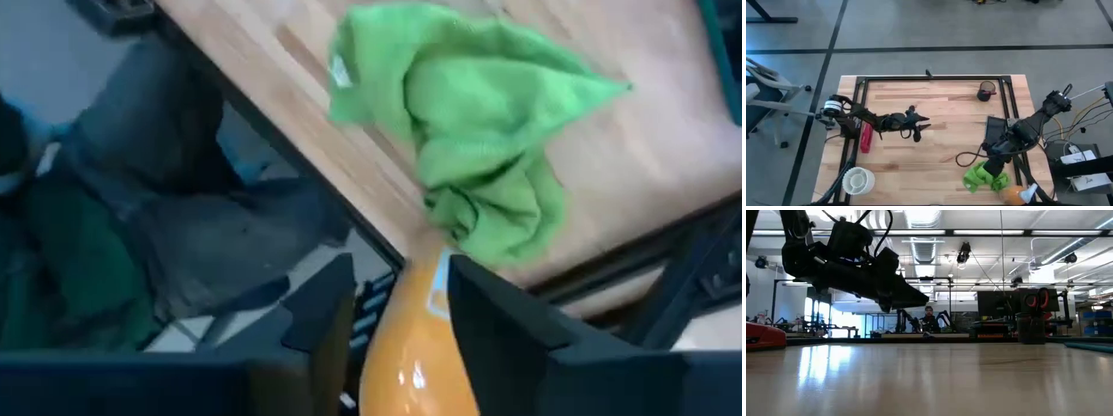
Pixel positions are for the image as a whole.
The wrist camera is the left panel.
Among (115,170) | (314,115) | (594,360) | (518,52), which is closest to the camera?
(594,360)

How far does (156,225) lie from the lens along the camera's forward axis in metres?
0.46

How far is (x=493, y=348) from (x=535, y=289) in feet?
1.01

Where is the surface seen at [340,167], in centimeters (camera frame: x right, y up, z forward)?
(-2.8, 3.8, 36.7)

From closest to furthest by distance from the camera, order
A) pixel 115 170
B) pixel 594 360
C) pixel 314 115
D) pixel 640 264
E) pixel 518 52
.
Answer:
pixel 594 360 < pixel 518 52 < pixel 640 264 < pixel 314 115 < pixel 115 170

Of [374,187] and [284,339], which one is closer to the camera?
[284,339]

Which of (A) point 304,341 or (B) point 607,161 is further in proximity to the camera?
(B) point 607,161

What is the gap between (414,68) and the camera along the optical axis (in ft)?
0.89

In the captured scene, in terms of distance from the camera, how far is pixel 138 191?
468 millimetres

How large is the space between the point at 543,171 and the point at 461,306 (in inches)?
8.61

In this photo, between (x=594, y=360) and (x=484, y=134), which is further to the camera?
(x=484, y=134)

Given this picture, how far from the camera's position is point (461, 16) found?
24.8 centimetres

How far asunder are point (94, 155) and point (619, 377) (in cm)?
55.5

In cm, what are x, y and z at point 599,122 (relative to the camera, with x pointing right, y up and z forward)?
(16.2, 6.1, 27.4)

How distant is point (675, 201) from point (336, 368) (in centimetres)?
30.9

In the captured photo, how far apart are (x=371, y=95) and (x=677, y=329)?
0.850ft

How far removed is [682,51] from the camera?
239 mm

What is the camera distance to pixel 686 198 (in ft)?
0.91

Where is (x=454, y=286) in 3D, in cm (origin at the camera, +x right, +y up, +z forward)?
(2.1, -2.0, 9.9)

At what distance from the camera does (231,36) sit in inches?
13.27

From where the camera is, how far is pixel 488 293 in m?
0.08

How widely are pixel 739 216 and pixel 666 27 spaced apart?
133 millimetres

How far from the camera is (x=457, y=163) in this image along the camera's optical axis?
0.928ft
